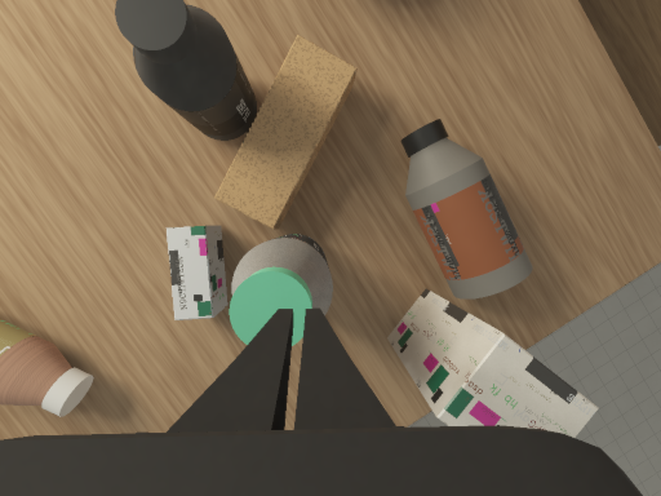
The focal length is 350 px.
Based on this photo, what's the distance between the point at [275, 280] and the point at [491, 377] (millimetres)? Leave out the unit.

114

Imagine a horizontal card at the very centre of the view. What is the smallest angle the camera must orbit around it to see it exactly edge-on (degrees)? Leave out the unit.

85

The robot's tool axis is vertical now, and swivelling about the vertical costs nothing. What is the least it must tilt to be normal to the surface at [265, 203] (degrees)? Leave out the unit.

0

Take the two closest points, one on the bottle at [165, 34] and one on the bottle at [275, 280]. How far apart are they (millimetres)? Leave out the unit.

82

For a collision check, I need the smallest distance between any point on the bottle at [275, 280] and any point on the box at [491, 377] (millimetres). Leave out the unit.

69

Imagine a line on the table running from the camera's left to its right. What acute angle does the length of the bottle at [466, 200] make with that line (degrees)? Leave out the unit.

63

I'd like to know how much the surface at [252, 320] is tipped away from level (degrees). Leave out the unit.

0

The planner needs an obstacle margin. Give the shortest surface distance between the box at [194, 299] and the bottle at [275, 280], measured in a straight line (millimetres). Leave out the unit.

30

